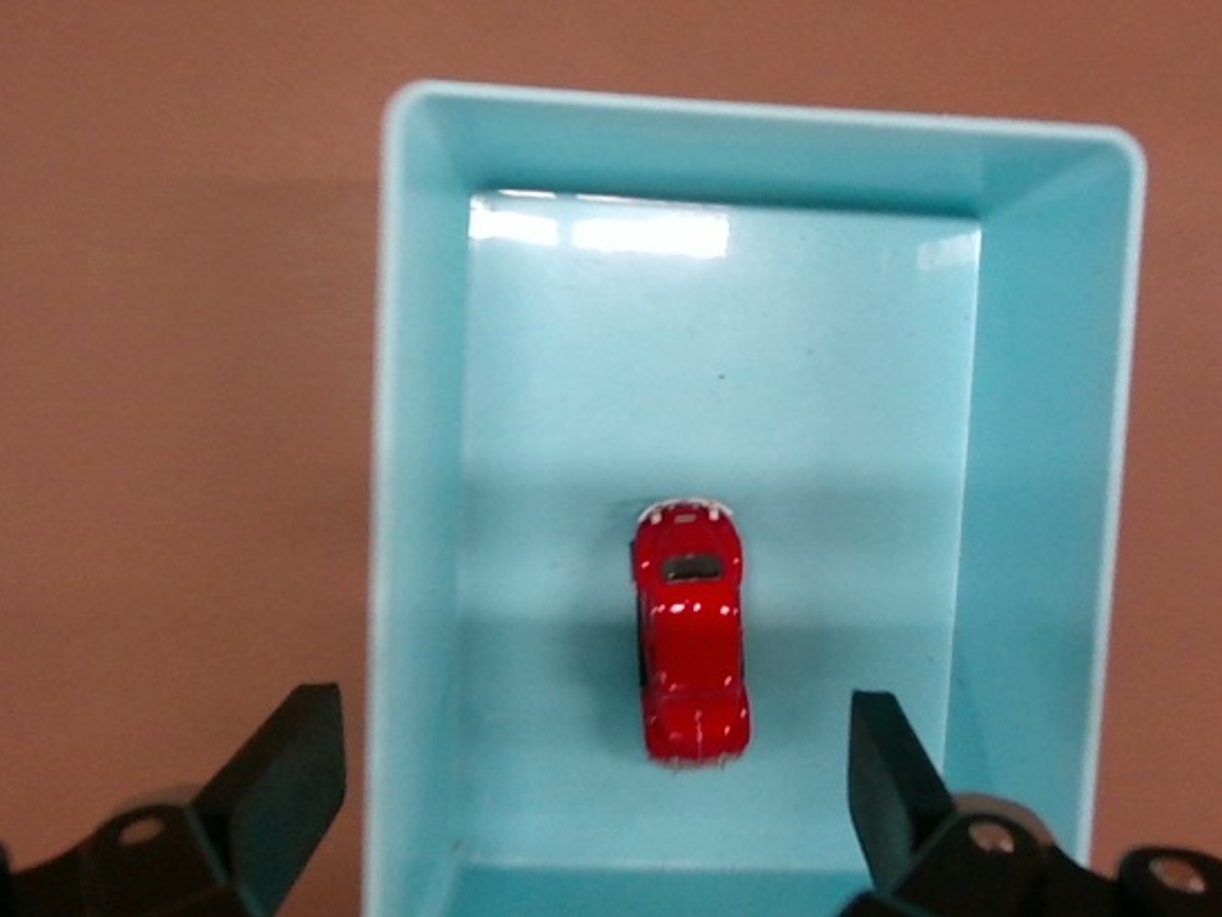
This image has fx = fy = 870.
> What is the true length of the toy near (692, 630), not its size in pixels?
about 0.103 m
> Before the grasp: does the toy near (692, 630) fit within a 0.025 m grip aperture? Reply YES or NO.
NO
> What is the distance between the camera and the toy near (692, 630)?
about 0.328 m
